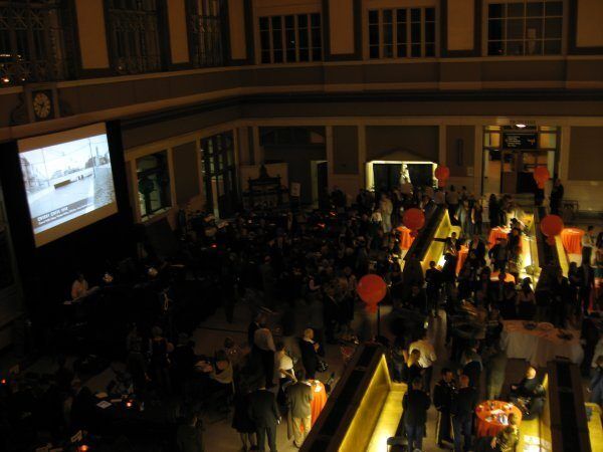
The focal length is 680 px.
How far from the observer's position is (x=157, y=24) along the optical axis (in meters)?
20.0

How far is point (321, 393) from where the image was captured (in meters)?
10.9

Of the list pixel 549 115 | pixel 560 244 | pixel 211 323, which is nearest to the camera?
pixel 211 323

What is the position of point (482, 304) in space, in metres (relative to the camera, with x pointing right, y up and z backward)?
(3.69, -1.60, -13.91)

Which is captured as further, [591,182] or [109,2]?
[591,182]

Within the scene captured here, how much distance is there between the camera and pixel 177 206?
70.5 ft

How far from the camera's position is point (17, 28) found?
14.5 m

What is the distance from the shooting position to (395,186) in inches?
990

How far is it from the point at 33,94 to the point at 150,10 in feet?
20.9

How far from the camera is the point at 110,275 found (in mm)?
15477

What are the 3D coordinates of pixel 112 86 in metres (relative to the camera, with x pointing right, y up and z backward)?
(-4.86, 3.57, -17.53)

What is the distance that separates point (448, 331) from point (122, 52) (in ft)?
37.3

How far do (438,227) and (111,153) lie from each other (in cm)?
893

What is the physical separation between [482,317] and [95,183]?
972cm

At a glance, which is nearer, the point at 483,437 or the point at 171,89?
the point at 483,437

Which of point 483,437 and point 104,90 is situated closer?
point 483,437

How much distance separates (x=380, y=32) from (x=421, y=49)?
5.20 feet

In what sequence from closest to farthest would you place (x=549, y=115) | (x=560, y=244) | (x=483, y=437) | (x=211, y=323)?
(x=483, y=437) → (x=211, y=323) → (x=560, y=244) → (x=549, y=115)

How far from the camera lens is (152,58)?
19891 millimetres

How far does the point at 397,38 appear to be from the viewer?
24.3 metres

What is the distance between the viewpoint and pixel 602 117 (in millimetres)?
22578

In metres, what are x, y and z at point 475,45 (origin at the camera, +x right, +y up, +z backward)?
(5.96, 6.16, -23.36)

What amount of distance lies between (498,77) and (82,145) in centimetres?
1435
